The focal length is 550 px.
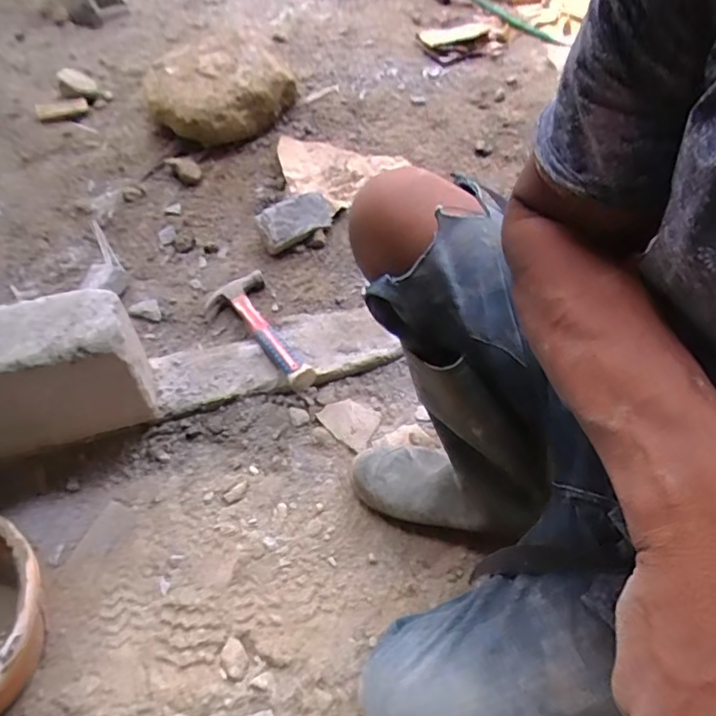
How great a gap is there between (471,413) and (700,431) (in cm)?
35.9

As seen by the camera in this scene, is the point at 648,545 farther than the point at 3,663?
No

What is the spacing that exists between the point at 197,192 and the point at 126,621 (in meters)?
0.85

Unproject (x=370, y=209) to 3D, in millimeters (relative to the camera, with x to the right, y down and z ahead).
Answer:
(12, -143, 524)

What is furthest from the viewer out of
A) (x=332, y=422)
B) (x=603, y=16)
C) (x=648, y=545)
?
(x=332, y=422)

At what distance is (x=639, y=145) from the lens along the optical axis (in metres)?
0.26

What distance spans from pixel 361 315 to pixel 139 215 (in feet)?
1.80

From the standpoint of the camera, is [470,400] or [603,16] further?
[470,400]

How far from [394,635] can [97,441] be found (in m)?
0.50

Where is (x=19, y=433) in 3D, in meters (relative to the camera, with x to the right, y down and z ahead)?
(-0.448, 0.100, 0.722)

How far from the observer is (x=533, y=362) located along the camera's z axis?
0.51 m

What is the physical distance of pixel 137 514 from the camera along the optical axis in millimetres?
768

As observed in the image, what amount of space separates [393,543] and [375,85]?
113.5cm

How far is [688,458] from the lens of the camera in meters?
0.21

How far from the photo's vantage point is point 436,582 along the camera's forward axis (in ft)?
2.35

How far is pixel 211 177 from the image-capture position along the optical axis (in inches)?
47.25

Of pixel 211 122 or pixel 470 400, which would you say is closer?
pixel 470 400

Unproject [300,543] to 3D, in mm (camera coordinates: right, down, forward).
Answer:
(-79, 255, 749)

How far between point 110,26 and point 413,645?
177.1cm

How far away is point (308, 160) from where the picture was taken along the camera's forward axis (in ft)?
3.92

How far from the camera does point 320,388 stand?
86.4 centimetres

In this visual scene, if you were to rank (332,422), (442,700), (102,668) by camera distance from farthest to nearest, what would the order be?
1. (332,422)
2. (102,668)
3. (442,700)

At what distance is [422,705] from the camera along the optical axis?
51.8 centimetres
